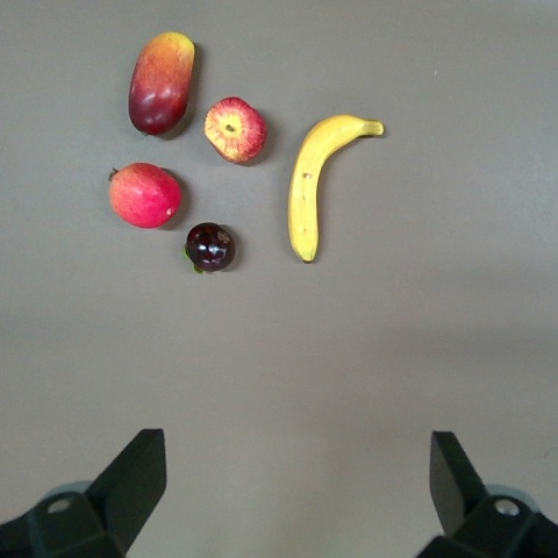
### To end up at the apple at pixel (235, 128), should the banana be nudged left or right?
left

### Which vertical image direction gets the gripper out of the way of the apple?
down

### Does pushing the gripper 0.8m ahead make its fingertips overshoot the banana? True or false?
true

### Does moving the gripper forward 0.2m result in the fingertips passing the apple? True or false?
false

